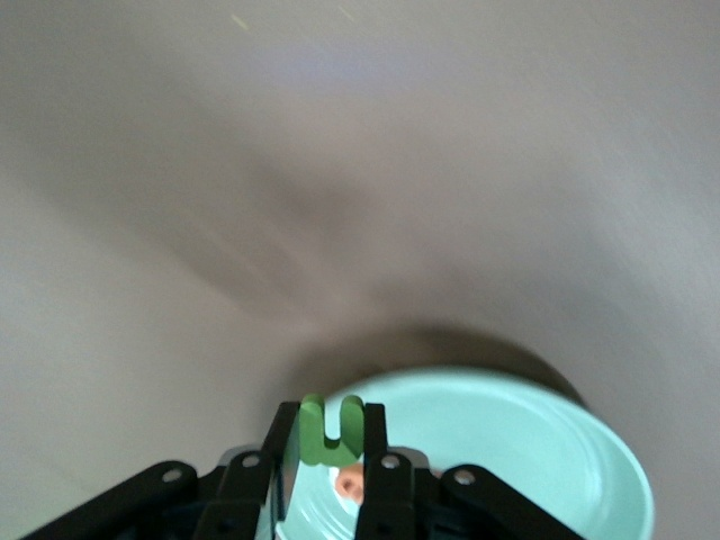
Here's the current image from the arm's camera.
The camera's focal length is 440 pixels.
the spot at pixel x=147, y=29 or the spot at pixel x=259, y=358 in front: The spot at pixel x=147, y=29.
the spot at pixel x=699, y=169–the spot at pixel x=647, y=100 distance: 3.5 centimeters.
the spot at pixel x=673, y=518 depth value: 24.9 centimeters.
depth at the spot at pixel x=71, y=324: 23.4 centimeters.
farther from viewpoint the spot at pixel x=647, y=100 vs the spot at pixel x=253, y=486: The spot at pixel x=647, y=100.
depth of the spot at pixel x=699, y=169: 16.6 centimeters.
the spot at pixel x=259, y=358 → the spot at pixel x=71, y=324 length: 10.5 centimeters.
